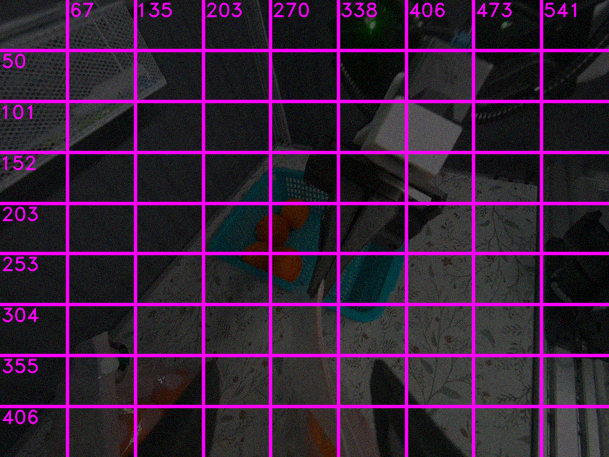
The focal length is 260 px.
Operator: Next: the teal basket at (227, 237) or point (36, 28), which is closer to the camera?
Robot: Point (36, 28) is nearer.
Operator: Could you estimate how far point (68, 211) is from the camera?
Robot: I'd say 0.445 metres.
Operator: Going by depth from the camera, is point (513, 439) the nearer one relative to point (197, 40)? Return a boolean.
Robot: true
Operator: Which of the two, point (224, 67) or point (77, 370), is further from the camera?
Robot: It would be point (224, 67).
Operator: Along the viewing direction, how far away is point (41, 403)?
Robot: It's 0.476 metres away.
